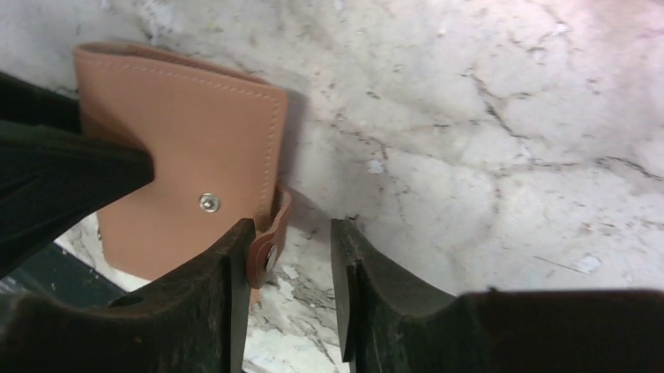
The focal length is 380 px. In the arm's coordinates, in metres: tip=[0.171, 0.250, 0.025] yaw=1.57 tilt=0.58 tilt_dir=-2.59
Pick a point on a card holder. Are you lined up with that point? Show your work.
Card holder: pixel (169, 105)
Spot straight below the gripper: (294, 224)
Gap right in the picture ≈ -0.045 m
Gap up in the picture ≈ 0.045 m
Picture right, in the arm's axes = (cos(yaw), sin(yaw)) = (cos(1.57), sin(1.57)) = (0.001, 1.000)
Picture up, in the arm's axes = (-sin(yaw), cos(yaw)) = (-1.000, 0.001)
Move = gap right * picture right + gap up * picture up = -0.045 * (0.001, 1.000) + 0.045 * (-1.000, 0.001) = (-0.045, -0.045) m
Goal = tip + move = (0.171, 0.250) + (-0.045, -0.045) = (0.126, 0.205) m
Length of the move = sqrt((-0.045)^2 + (-0.045)^2) = 0.064 m
Lined up (within 0.02 m)? 0.064 >= 0.02, so no
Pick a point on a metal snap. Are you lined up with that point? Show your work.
Metal snap: pixel (208, 200)
Spot straight below the gripper: (294, 224)
Gap right in the picture ≈ -0.036 m
Gap up in the picture ≈ 0.006 m
Picture right, in the arm's axes = (cos(yaw), sin(yaw)) = (cos(1.57), sin(1.57)) = (0.001, 1.000)
Picture up, in the arm's axes = (-sin(yaw), cos(yaw)) = (-1.000, 0.001)
Move = gap right * picture right + gap up * picture up = -0.036 * (0.001, 1.000) + 0.006 * (-1.000, 0.001) = (-0.006, -0.036) m
Goal = tip + move = (0.171, 0.250) + (-0.006, -0.036) = (0.165, 0.214) m
Length of the move = sqrt((-0.006)^2 + (-0.036)^2) = 0.036 m
Lined up (within 0.02 m)? 0.036 >= 0.02, so no
